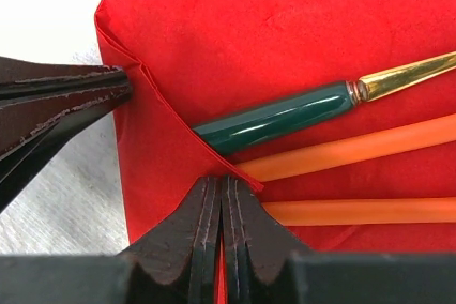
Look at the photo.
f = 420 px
**What's the distance from my viewpoint to the teal handle? Don't use digits.**
Fourteen centimetres.

**How wide does the hand have to open to take the teal handle? Don't use digits.**
One centimetre.

**Okay, and how long is the teal handle? Don't use digits.**
Five centimetres.

